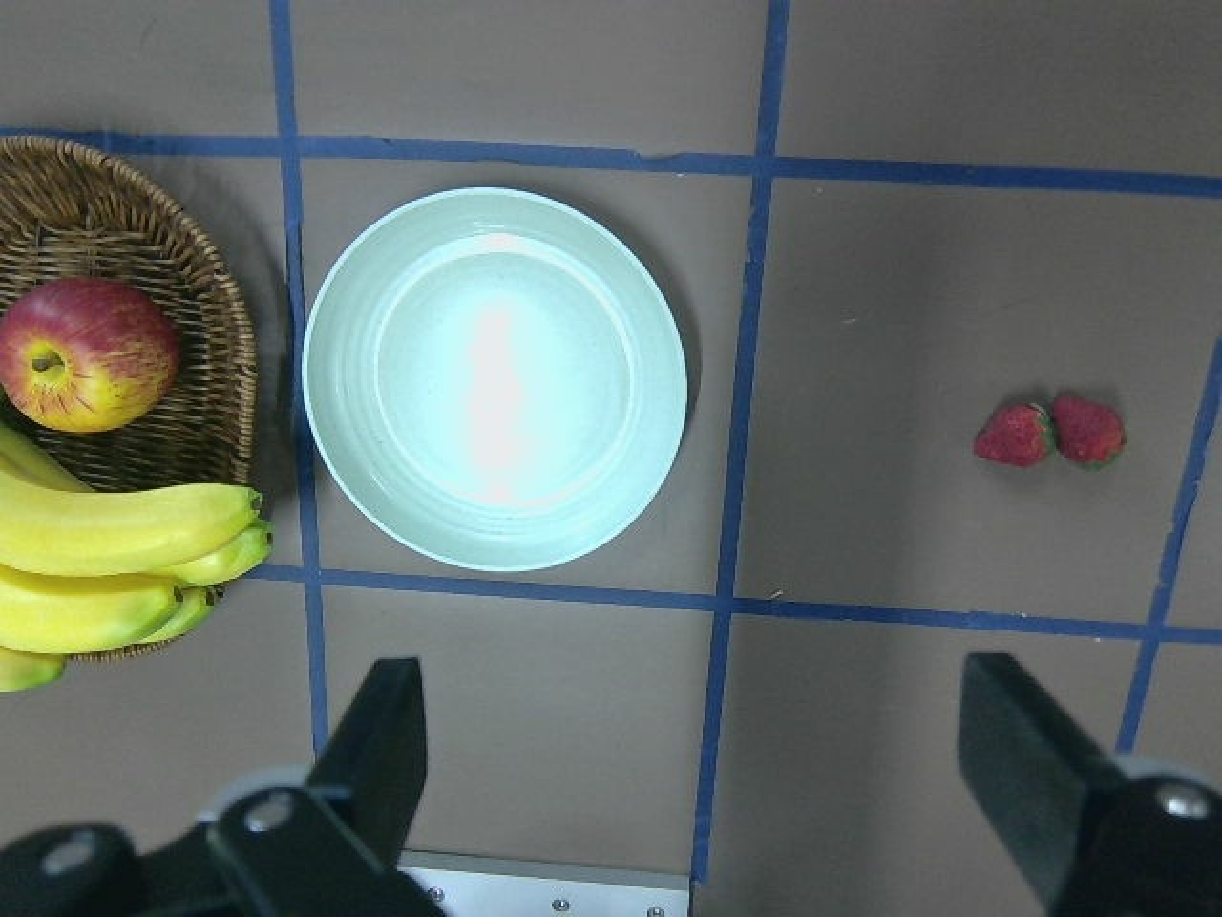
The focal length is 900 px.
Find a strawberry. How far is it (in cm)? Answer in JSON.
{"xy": [1016, 438], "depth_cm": 44.6}
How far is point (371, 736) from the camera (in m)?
0.12
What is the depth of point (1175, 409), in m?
0.46
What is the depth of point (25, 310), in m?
0.41
